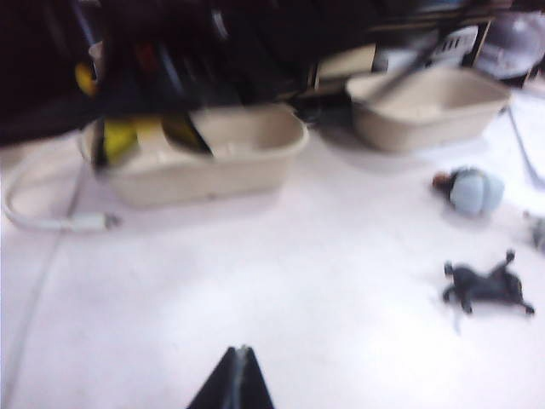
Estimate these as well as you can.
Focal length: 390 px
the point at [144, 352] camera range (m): 0.222
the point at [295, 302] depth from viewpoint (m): 0.254
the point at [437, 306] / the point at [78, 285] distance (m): 0.237
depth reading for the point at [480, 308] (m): 0.258
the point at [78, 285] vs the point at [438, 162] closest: point at [78, 285]
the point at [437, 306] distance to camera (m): 0.258
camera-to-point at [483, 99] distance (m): 0.449
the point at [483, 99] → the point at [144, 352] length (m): 0.438
